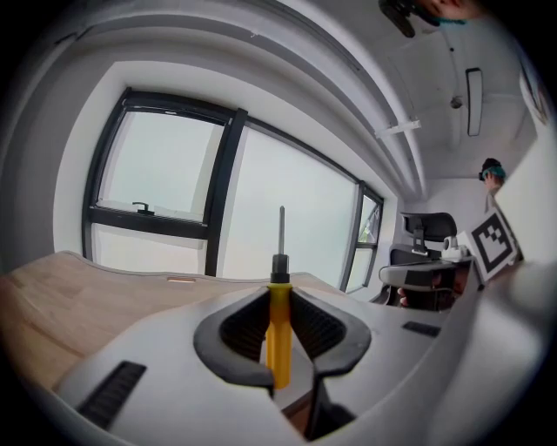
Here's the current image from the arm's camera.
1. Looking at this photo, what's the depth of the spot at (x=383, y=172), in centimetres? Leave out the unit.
141
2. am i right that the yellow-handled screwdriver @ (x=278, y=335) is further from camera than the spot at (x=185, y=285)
no
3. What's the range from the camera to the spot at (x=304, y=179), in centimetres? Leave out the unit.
120
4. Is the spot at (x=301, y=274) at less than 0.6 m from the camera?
no
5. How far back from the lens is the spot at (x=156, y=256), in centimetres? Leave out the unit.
67
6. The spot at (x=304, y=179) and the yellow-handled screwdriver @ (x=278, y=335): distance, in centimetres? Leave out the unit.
125
